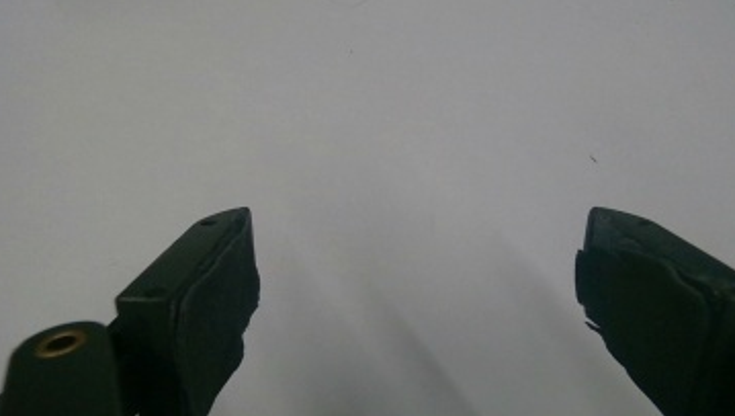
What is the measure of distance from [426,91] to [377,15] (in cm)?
6.2

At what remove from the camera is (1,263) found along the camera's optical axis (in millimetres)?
137

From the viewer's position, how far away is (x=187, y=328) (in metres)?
0.065

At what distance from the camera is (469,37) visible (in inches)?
9.24

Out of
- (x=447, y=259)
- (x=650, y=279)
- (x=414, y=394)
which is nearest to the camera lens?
(x=650, y=279)

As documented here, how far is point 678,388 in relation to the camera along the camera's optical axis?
0.067 m

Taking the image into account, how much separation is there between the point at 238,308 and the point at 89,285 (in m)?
0.080

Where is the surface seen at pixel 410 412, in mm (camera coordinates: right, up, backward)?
(12, -58, -125)

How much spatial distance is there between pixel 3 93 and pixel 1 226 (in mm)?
65

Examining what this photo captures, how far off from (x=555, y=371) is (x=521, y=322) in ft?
0.058

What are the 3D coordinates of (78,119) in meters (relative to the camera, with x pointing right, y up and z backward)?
(-0.111, 0.034, -0.172)

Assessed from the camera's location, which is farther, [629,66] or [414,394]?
[629,66]

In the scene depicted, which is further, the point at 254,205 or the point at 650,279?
the point at 254,205

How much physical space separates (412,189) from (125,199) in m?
0.102

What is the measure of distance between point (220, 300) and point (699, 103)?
0.844 feet

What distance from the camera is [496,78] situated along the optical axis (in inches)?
8.53

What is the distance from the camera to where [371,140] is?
0.601ft

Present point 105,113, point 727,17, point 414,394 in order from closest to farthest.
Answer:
point 414,394 → point 105,113 → point 727,17

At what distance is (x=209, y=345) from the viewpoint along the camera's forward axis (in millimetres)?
72

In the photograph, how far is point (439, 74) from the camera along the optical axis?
0.214 metres

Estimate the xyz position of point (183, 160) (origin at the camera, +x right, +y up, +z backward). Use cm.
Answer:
(-6.8, 1.8, -16.7)

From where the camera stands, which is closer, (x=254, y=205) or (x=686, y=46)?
(x=254, y=205)

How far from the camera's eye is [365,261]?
15.1cm
